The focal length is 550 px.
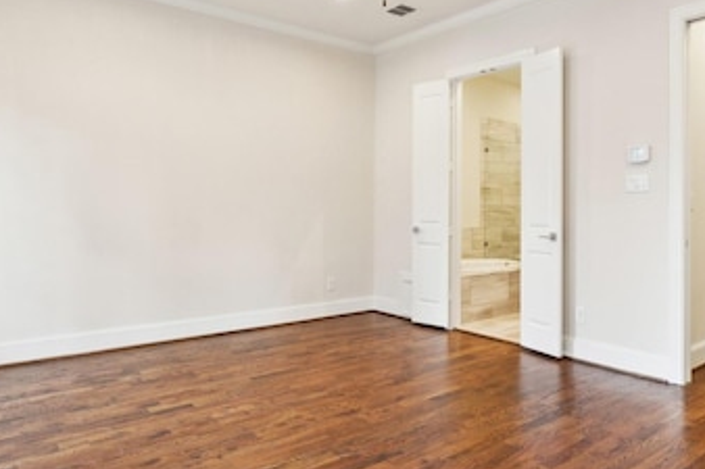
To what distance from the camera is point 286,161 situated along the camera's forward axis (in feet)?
18.3

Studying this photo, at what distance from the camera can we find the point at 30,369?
14.2ft

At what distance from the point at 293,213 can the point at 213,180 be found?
2.67 feet

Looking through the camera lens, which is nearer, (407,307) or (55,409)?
(55,409)

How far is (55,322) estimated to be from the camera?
4604 mm

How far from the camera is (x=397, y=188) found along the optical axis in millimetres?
5826

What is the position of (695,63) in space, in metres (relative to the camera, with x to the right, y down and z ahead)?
(2.45, -1.22, 3.53)

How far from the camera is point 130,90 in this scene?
4822 millimetres

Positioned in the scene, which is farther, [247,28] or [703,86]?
[247,28]

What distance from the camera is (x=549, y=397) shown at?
3183 mm

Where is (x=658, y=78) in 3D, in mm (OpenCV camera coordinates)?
(2014, -1032, 3308)

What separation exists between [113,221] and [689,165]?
4.27 meters

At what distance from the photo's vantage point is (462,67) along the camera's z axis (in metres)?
4.87

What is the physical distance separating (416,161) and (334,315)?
1793 mm

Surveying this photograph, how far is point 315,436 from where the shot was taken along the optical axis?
287cm

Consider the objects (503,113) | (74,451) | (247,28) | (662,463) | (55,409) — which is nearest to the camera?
(662,463)

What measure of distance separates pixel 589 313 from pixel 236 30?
3.93 metres

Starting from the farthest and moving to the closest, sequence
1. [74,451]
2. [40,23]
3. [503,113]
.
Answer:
[503,113]
[40,23]
[74,451]

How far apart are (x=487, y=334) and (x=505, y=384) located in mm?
1357

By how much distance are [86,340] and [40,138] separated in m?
1.54

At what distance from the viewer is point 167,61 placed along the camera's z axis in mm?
4954

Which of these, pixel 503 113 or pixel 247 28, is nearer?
pixel 247 28

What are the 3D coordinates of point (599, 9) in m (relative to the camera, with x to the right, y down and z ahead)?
(1.79, -1.63, 3.69)
